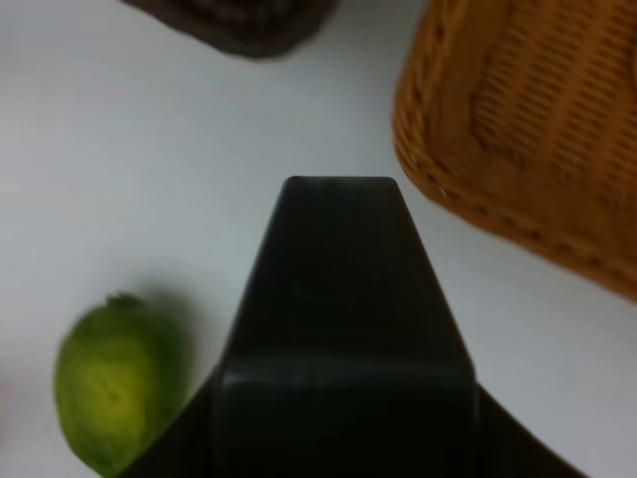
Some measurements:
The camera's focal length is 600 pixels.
the camera and the surface at <111, 108> more than 20 centimeters apart? Write 1 for yes and 0 for no. 1
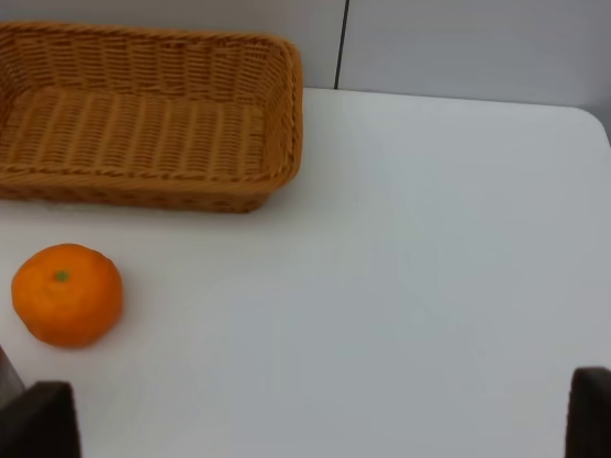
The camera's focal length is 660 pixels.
the camera and the surface at <506, 370> more than 90 centimeters apart? Write 1 for yes and 0 for no. 0
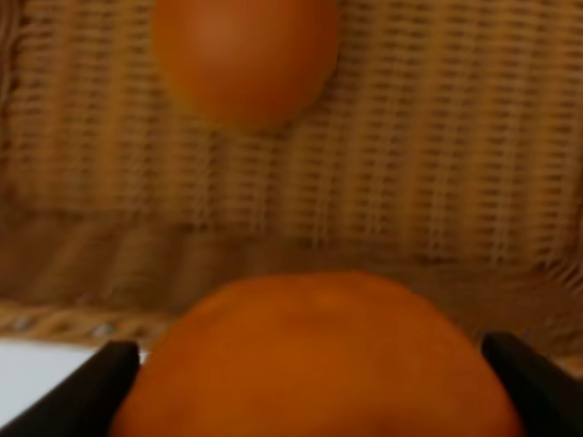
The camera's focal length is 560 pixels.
the camera and the surface at <161, 180> more than 10 centimeters apart? Write 1 for yes and 0 for no. 1
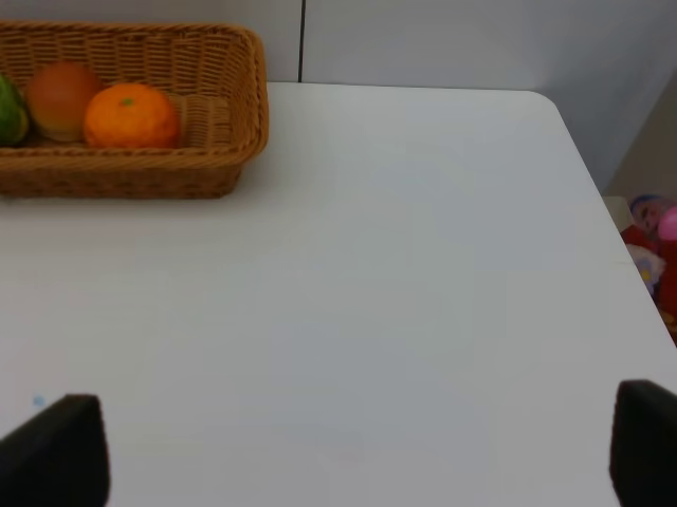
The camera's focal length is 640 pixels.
the camera and the surface at <91, 184> more than 40 centimeters apart? Write 1 for yes and 0 for no. 1
